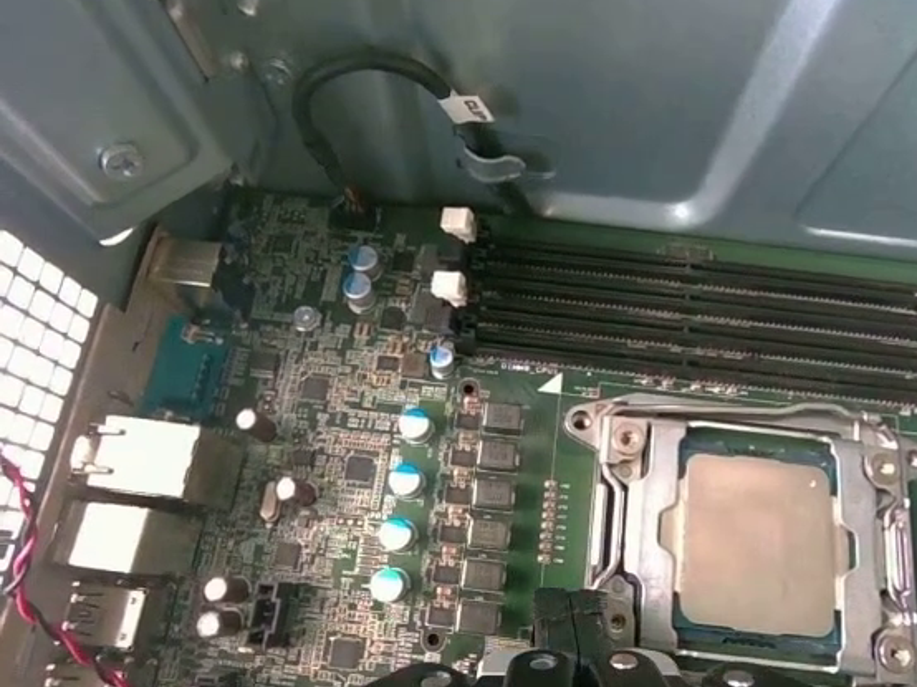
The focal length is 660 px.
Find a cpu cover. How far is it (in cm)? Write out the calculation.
Location: (643, 518)
Opposite edges: (590, 536), (913, 557)
Apparent size = √((913 - 590)² + (557 - 536)²) = 324 px
Physical size ≈ 8.3 cm
Distance = focal length · physical size / apparent size = 660 · 8.3 / 324 = 16.9 cm
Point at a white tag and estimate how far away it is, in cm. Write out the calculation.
Location: (469, 113)
Opposite edges: (442, 108), (487, 108)
Apparent size = 487 - 442 = 45 px
Physical size ≈ 1.1 cm
Distance = focal length · physical size / apparent size = 660 · 1.1 / 45 = 16.1 cm
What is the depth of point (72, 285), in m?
0.141
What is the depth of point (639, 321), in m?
0.190
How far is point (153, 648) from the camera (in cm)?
15.7
